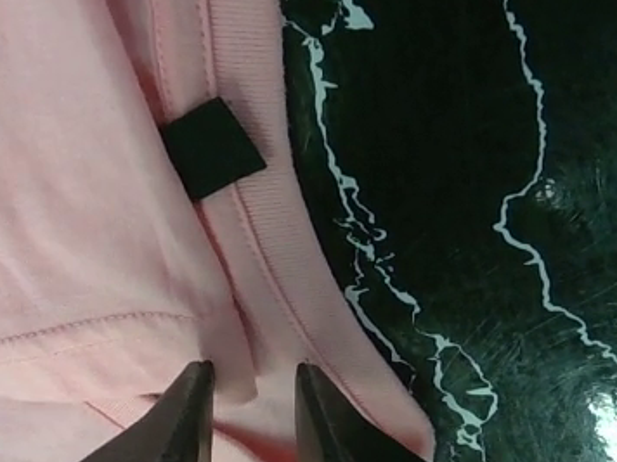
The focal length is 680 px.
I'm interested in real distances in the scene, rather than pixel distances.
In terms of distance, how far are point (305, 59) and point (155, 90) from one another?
0.089ft

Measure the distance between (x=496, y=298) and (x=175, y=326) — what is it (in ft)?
0.222

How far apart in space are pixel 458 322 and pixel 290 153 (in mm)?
50

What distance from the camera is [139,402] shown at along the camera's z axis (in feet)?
0.542

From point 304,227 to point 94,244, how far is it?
45mm

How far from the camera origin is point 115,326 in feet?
0.490

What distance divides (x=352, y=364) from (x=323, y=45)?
0.218 feet

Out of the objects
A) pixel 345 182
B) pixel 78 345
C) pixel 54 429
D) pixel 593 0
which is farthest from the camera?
pixel 54 429

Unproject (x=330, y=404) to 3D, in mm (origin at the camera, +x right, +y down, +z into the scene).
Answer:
(4, 30, 116)

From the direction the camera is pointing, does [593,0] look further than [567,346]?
No

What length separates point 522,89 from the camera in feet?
0.386

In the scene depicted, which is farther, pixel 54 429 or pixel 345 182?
pixel 54 429

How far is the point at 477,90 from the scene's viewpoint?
0.119m

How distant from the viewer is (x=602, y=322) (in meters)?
0.136

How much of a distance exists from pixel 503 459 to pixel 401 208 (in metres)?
0.070

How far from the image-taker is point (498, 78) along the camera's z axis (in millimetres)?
117

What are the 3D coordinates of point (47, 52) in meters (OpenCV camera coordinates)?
(-0.047, -0.032, 0.121)

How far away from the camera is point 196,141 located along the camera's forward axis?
12.5cm

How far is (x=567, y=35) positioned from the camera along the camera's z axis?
0.112 metres

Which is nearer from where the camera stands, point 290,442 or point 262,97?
point 262,97

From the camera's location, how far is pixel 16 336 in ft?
0.507

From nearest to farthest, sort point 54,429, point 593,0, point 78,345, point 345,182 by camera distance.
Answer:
point 593,0 → point 345,182 → point 78,345 → point 54,429

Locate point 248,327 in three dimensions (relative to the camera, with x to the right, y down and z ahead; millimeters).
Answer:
(-13, 21, 147)
